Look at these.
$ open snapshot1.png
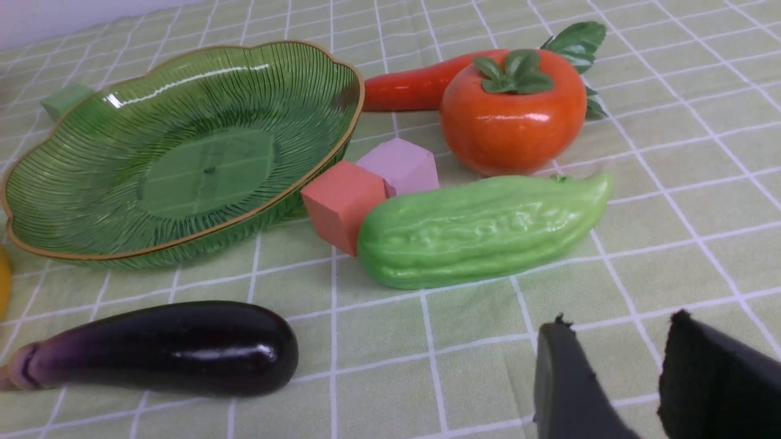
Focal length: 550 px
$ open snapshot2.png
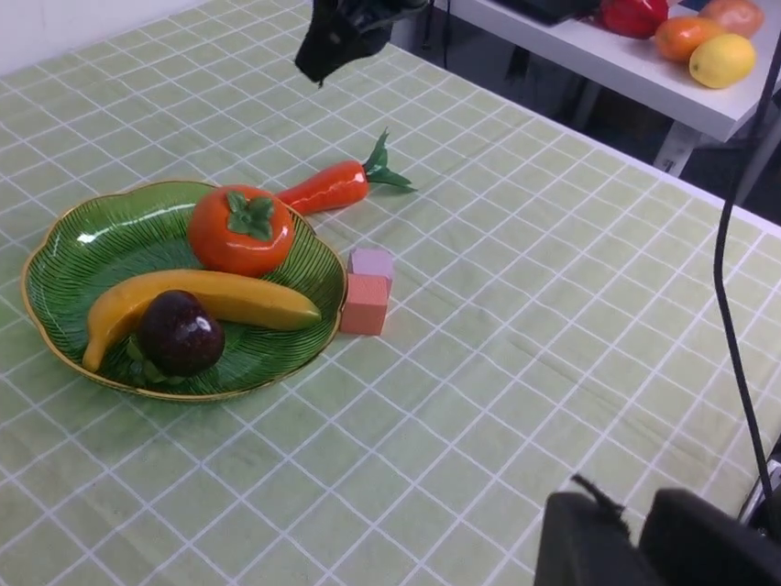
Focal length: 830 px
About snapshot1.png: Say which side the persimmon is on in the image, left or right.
Right

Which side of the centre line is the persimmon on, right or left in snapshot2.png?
Left

